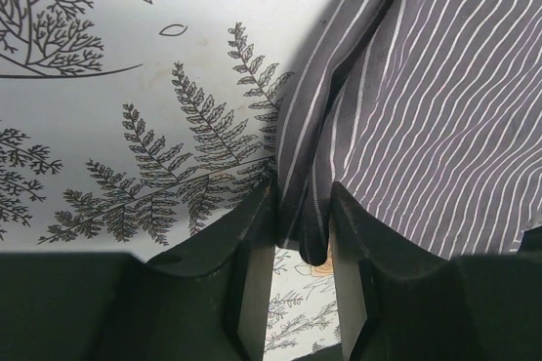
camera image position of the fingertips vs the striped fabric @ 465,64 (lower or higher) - lower
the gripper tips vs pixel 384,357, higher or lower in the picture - higher
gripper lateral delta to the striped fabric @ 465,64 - right by 6.4 cm
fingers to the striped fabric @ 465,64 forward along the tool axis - 3.7 cm
